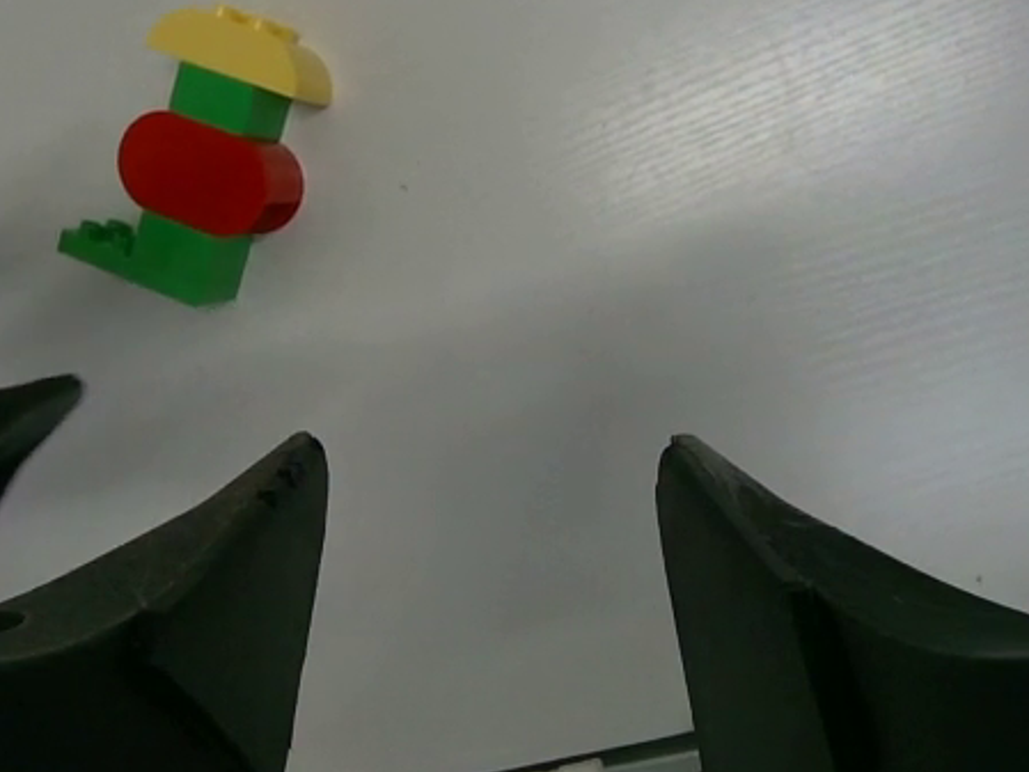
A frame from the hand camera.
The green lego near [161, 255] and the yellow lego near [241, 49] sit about 0.080 m from each other.
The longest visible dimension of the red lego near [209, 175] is 0.066 m.
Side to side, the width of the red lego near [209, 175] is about 0.036 m.
